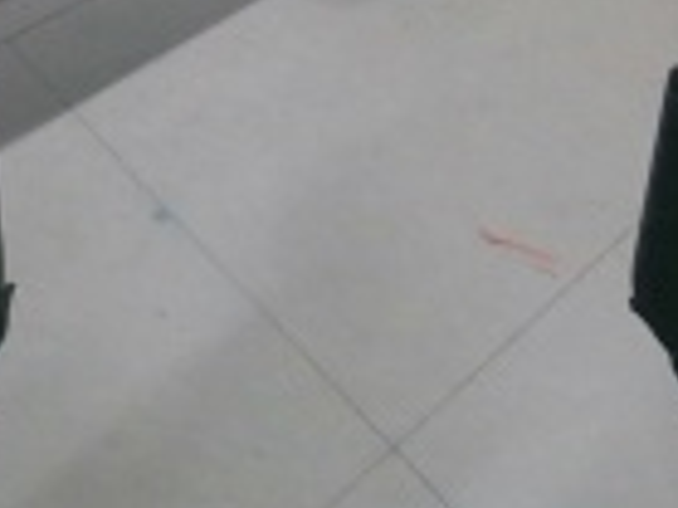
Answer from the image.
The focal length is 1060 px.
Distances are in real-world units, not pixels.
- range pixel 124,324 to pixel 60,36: 5.6 cm
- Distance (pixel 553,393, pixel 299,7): 8.2 cm
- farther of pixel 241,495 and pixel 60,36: Pixel 60,36
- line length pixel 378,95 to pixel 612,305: 5.3 cm
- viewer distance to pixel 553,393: 16.2 cm
